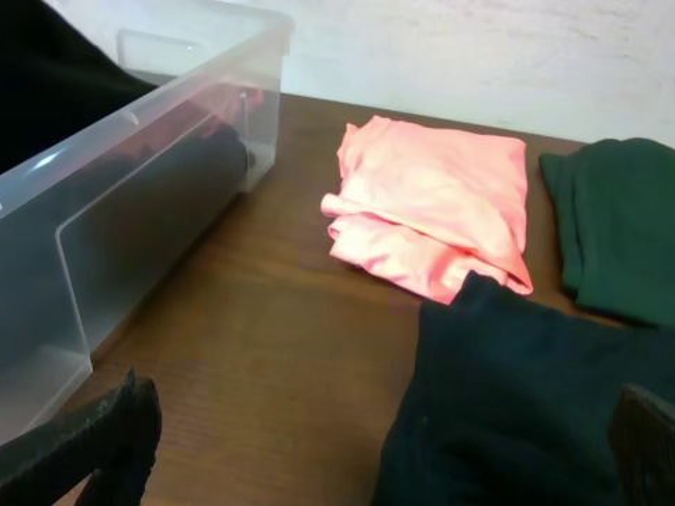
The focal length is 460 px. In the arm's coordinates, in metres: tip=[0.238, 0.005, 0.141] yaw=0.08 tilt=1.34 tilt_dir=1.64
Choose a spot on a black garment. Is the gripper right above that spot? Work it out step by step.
Black garment: pixel (495, 442)
Spot straight below the gripper: below the picture
Gap right in the picture: about 0.062 m
Gap up in the picture: about 0.065 m
Picture right, in the arm's axes = (cos(yaw), sin(yaw)) = (cos(0.08), sin(0.08)) = (0.997, 0.080)
Picture up, in the arm's axes = (-sin(yaw), cos(yaw)) = (-0.080, 0.997)
Move = gap right * picture right + gap up * picture up = 0.062 * (0.997, 0.080) + 0.065 * (-0.080, 0.997) = (0.057, 0.070) m
New position = tip + move = (0.238, 0.005) + (0.057, 0.070) = (0.295, 0.075) m
Distance to move = sqrt(0.057^2 + 0.070^2) = 0.090 m
Lined up (within 0.02 m)? 0.090 >= 0.02, so no
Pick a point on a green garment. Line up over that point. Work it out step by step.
Green garment: pixel (661, 260)
Spot straight below the gripper: below the picture
Gap right in the picture: about 0.214 m
Gap up in the picture: about 0.213 m
Picture right, in the arm's axes = (cos(yaw), sin(yaw)) = (cos(0.08), sin(0.08)) = (0.997, 0.080)
Picture up, in the arm's axes = (-sin(yaw), cos(yaw)) = (-0.080, 0.997)
Move = gap right * picture right + gap up * picture up = 0.214 * (0.997, 0.080) + 0.213 * (-0.080, 0.997) = (0.196, 0.229) m
New position = tip + move = (0.238, 0.005) + (0.196, 0.229) = (0.434, 0.234) m
Distance to move = sqrt(0.196^2 + 0.229^2) = 0.301 m
Lined up before the move (within 0.02 m)? 0.301 >= 0.02, so no
